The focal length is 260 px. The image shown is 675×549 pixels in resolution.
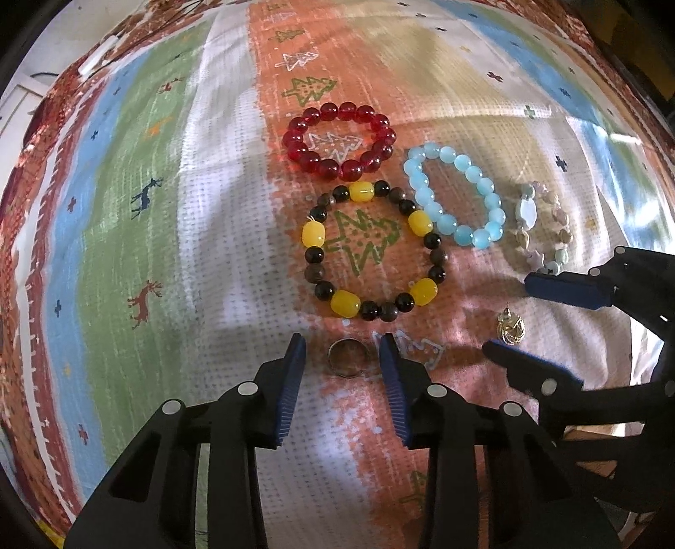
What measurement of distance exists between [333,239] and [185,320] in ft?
0.309

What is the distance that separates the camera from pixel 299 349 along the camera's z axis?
0.109m

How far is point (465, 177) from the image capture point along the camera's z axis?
143 mm

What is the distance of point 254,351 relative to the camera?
121 millimetres

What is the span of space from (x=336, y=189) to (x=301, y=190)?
2.1 cm

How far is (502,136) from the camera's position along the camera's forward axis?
0.494 ft

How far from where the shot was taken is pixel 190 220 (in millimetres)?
139

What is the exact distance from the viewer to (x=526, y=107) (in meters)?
0.158

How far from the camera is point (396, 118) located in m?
0.155

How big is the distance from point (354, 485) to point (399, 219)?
14.7cm

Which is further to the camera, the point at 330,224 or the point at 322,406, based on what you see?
the point at 330,224

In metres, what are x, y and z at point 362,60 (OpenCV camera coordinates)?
(0.018, -0.198, 0.173)

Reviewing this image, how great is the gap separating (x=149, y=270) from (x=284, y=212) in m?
0.096

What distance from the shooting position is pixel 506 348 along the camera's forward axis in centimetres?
10.4

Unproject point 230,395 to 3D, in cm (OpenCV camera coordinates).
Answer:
(-3.6, 3.8, 7.2)

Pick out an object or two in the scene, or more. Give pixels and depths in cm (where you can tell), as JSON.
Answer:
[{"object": "striped cloth", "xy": [127, 211], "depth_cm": 14.3}, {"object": "silver ring", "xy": [347, 359]}, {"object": "light-blue bracelet", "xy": [458, 194]}, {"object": "yellow-and-black bracelet", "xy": [371, 249]}, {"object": "red bead bracelet", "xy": [340, 139]}]

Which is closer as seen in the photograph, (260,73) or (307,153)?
(307,153)
